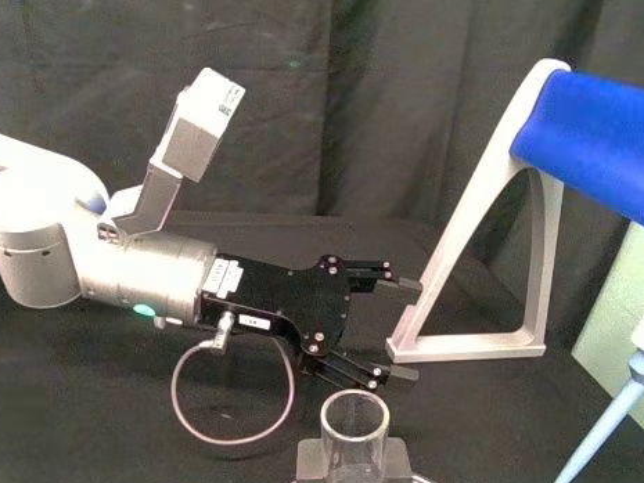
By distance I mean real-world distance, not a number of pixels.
Measure the point at (67, 258) to the point at (129, 431), straight line. Roughly is fine.
About 138 mm.
How far is the point at (46, 323) from me, looking through this camera? Roughly is fine.
About 498 mm.
How far is the point at (46, 323) from the point at (330, 57)? Roughly is fine.
About 488 mm.
quick check: the point at (213, 197) or the point at (129, 431) closer to cam?
The point at (129, 431).
What's the 3D distance the point at (18, 137) to the point at (213, 197)? Roughly is fine.
About 274 mm.
Which object, the point at (90, 407) or the point at (330, 57), has more distance to the camera?
The point at (330, 57).
